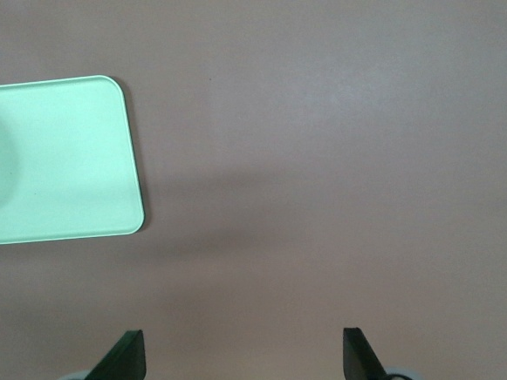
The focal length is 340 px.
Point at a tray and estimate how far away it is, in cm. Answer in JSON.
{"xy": [61, 179], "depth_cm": 58.0}
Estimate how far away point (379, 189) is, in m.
0.570
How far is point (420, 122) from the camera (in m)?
0.542
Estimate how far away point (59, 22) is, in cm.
52.6
